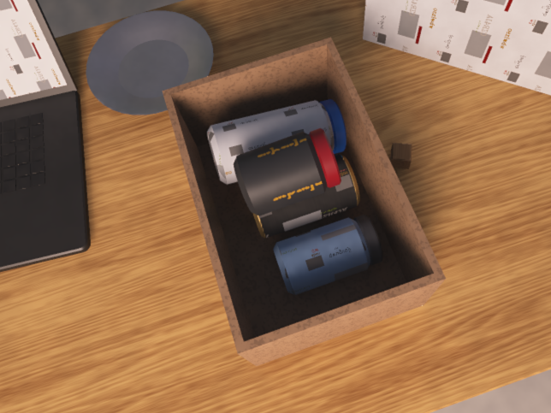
The real-world distance between the plate at x=147, y=61 and the block at x=400, y=156 is approximately 388 mm.
The camera depth at the jar at x=287, y=171 is 480 mm.
Between the surface at x=301, y=70 and the plate at x=147, y=61, the one lying at greater depth is the plate at x=147, y=61.
A straight line from the surface at x=441, y=351 to the jar at x=287, y=171 would be 264 mm long.
The distance from the surface at x=426, y=410 to the surface at x=59, y=115 is 594 mm.
Seen from the camera, of the block at x=400, y=156 and the surface at x=426, y=410 the further one is the block at x=400, y=156.
